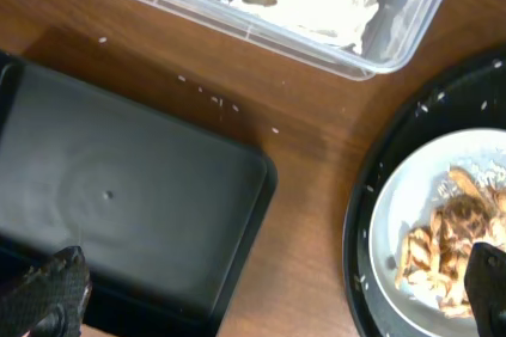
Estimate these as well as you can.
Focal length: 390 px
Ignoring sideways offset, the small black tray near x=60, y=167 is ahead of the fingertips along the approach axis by 225 mm.
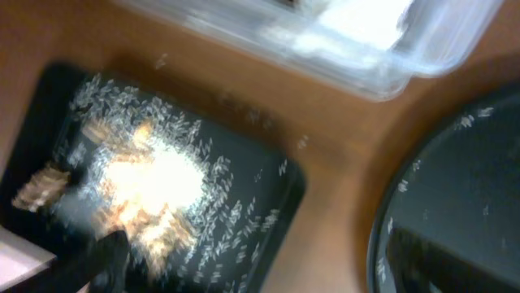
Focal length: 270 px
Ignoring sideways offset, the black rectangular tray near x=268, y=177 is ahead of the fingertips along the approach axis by 156 mm.
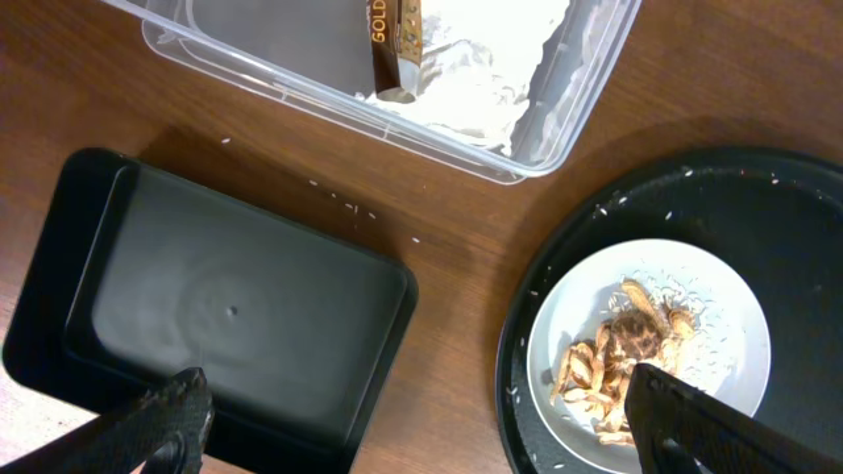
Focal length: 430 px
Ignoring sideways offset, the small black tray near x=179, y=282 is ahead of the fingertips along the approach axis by 225 mm.
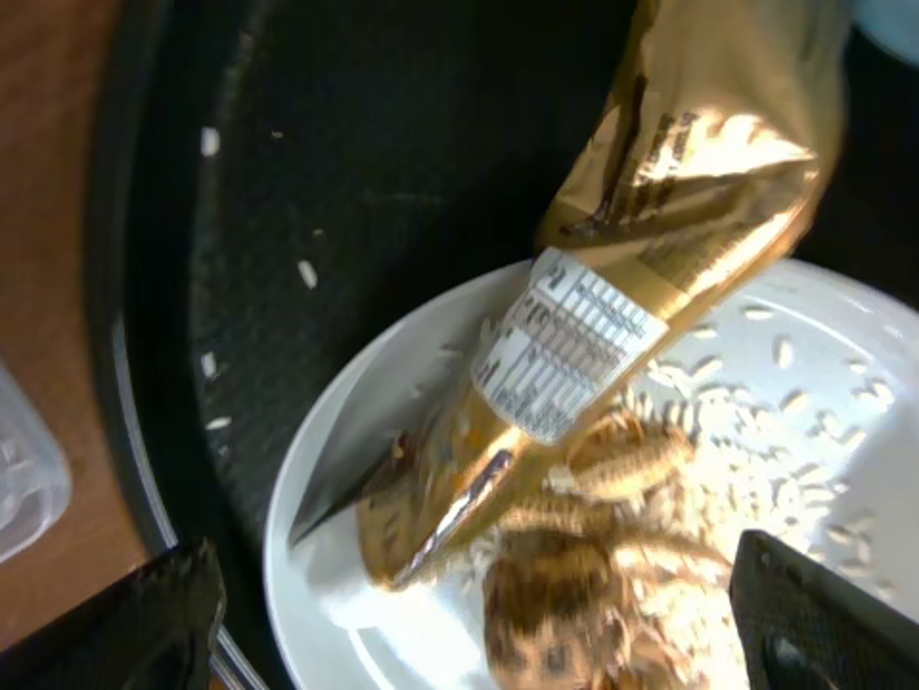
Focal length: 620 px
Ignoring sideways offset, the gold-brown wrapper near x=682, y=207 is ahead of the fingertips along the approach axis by 33 mm.
